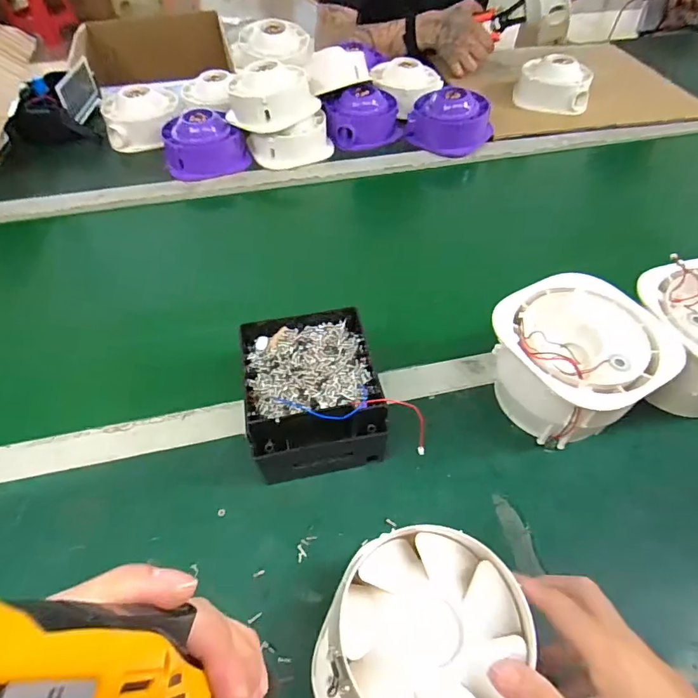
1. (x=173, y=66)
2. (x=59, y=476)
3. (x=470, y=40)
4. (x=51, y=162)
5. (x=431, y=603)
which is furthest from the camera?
(x=173, y=66)

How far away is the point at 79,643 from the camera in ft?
0.323

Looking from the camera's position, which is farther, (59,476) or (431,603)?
(59,476)

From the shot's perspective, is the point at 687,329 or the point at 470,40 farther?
the point at 470,40

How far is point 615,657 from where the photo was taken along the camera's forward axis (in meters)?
0.235

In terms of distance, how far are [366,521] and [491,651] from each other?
14.5cm

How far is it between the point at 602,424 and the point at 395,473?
0.197 m

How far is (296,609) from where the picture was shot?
0.355 metres

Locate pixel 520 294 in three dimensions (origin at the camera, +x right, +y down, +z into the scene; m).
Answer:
(0.169, -0.054, 0.449)

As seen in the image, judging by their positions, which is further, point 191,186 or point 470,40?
point 470,40

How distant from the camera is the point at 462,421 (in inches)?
18.49

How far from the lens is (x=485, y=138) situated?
0.827 m

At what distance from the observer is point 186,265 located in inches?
34.52

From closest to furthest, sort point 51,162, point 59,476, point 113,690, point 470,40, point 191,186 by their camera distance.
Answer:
point 113,690
point 59,476
point 191,186
point 51,162
point 470,40

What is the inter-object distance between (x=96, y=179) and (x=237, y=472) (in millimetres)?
722

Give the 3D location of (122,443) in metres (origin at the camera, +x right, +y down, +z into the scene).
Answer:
(-0.219, 0.092, 0.441)

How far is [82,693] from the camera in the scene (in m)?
0.096

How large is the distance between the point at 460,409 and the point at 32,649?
425mm

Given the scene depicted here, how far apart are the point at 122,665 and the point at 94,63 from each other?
73.77 inches

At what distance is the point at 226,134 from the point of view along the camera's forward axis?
751 millimetres

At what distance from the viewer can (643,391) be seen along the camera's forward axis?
1.237 feet

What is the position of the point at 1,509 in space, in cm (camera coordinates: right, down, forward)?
(-29.8, 13.7, 39.1)

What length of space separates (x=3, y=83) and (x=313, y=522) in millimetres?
912
